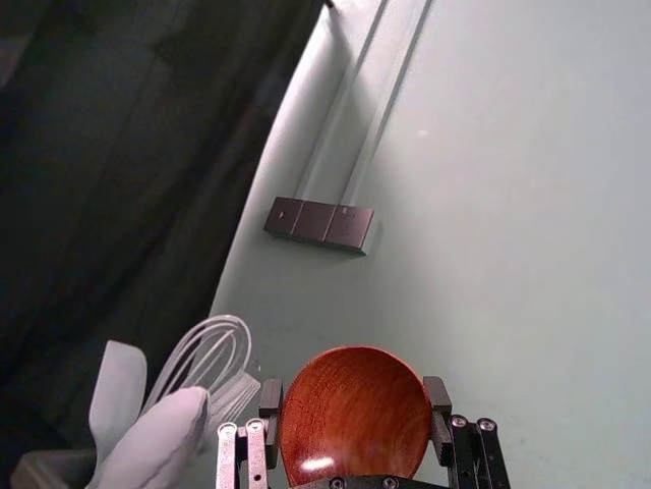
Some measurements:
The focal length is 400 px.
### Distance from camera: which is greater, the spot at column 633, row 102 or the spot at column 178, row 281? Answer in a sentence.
When the spot at column 633, row 102 and the spot at column 178, row 281 are compared by camera distance, the farther is the spot at column 178, row 281.

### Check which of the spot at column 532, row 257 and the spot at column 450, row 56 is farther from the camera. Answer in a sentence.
Depth comparison of the spot at column 532, row 257 and the spot at column 450, row 56: the farther is the spot at column 450, row 56.

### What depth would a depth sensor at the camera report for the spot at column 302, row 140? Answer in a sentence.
The range from the camera to the spot at column 302, row 140 is 102.7cm.

